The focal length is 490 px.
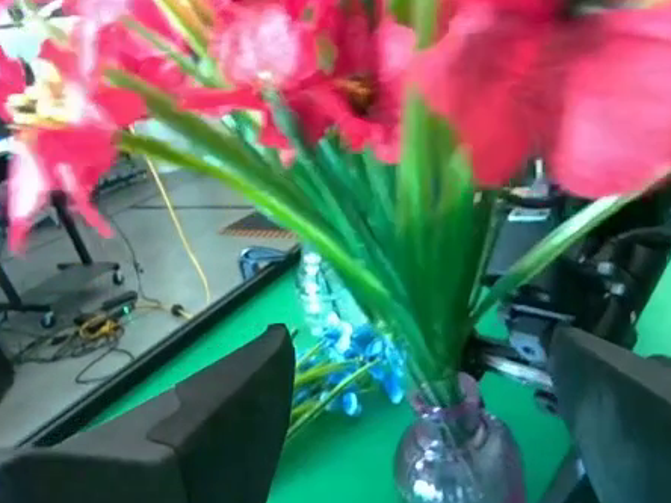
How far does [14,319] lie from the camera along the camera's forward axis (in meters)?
3.058

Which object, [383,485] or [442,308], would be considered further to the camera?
[383,485]

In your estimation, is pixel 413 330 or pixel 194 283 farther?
pixel 194 283

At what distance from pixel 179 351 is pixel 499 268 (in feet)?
1.409

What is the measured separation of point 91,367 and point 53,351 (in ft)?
1.329

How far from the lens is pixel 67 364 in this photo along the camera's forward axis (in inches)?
97.06

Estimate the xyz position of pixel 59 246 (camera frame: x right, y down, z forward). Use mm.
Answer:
(-2191, -34, 4113)

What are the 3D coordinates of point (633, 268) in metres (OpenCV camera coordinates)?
(0.168, 0.009, 0.259)

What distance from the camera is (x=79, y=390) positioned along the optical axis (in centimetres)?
221.8

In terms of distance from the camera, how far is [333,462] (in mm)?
353

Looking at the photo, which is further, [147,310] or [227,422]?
[147,310]

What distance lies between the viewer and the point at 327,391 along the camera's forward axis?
39.6 centimetres

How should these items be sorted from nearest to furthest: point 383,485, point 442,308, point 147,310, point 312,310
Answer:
point 442,308 < point 383,485 < point 312,310 < point 147,310

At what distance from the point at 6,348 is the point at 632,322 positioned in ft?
10.320

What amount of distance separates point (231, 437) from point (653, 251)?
0.282 meters

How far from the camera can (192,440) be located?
6.2 cm

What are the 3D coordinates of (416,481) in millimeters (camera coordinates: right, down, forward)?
(36, 101, 209)

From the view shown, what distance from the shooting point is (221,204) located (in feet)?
14.611

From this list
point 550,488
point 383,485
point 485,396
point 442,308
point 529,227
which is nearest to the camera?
point 442,308

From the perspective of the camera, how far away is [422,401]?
0.658 ft

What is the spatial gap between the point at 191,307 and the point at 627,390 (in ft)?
9.127

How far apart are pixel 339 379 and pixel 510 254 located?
215mm

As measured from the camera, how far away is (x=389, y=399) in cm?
39.9
